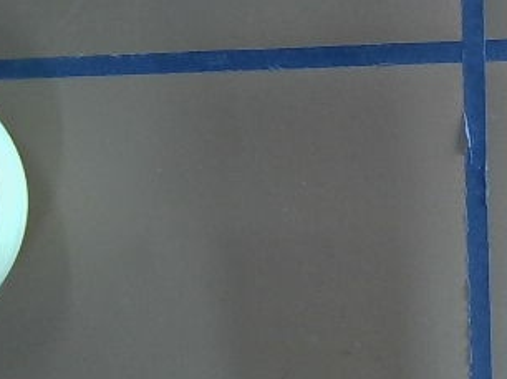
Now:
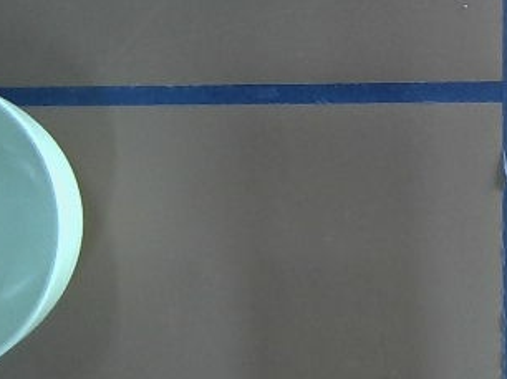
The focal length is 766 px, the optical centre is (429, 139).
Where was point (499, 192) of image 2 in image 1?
[461, 156]
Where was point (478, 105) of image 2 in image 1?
[437, 66]
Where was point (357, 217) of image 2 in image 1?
[314, 187]
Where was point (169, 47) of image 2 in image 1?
[113, 14]
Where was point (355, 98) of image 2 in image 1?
[308, 62]
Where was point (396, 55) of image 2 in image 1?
[350, 16]
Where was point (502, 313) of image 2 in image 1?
[467, 282]
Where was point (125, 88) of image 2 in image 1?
[68, 59]
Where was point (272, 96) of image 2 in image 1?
[222, 63]
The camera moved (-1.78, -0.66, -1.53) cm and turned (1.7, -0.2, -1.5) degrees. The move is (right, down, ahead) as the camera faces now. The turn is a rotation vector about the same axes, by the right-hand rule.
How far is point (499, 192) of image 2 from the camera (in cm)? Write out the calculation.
Same point in image 1: (461, 156)
Lens distortion: small
Without the rotation = (461, 156) rotated by (-1.7, 0.2, 1.5) degrees = (463, 180)
Parallax in x = 463 - 499 = -36 px
Pixels from centre = 463 - 429 = 34 px
Depth = (focal length * move right - pixels from centre * move ahead) / parallax = (766 * (-1.78) - 34 * (-1.53)) / (-36) = (-1363.48 - (-52.02)) / (-36) = -1311.46 / (-36) = 36.4 cm
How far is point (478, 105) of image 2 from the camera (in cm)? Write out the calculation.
Same point in image 1: (437, 66)
Lens distortion: small
Without the rotation = (437, 66) rotated by (-1.7, 0.2, 1.5) degrees = (441, 89)
Parallax in x = 441 - 478 = -37 px
Pixels from centre = 441 - 429 = 12 px
Depth = (focal length * move right - pixels from centre * move ahead) / parallax = (766 * (-1.78) - 12 * (-1.53)) / (-37) = (-1363.48 - (-18.36)) / (-37) = -1345.12 / (-37) = 36.4 cm
